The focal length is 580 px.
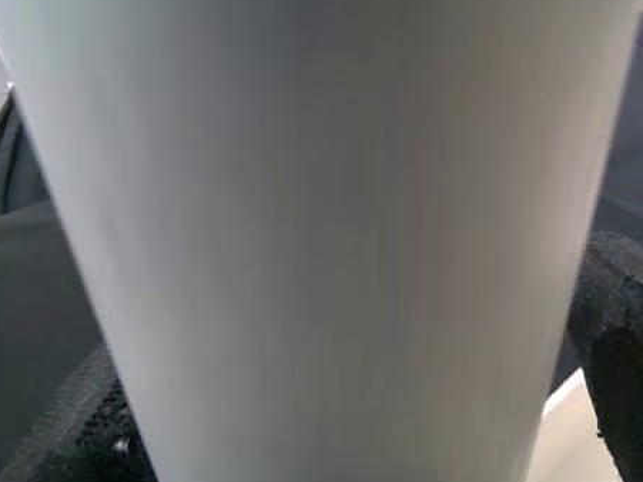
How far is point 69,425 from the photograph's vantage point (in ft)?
0.215

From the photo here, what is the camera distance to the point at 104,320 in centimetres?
5.8

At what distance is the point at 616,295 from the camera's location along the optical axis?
7.3 centimetres

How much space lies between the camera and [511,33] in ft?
0.129

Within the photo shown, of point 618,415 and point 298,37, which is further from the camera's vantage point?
point 618,415

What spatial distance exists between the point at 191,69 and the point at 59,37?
0.011 meters

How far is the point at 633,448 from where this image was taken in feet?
0.228

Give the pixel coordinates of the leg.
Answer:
[317, 149]

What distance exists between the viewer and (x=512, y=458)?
66 millimetres

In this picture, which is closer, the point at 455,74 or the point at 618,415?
the point at 455,74

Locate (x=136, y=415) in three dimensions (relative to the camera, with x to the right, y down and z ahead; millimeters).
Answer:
(-20, 19, 65)

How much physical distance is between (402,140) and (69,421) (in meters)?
0.049

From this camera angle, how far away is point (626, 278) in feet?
0.236

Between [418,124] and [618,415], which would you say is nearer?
[418,124]

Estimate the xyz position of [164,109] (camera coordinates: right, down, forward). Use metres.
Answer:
(-0.011, -0.010, 0.042)

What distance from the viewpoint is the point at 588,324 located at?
0.259 ft

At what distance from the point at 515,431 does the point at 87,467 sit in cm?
4.6

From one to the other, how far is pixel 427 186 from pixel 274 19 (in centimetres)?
1.7
